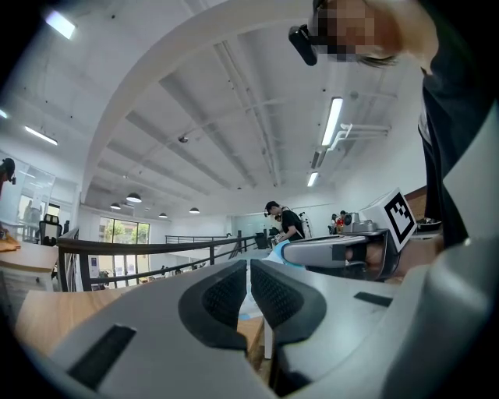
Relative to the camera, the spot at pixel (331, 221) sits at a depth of 184in.
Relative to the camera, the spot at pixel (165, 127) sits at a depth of 100in.
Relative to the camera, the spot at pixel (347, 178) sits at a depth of 161in.
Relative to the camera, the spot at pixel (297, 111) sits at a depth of 87in.
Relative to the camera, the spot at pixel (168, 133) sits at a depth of 109in.
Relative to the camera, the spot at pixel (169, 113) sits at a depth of 86in.
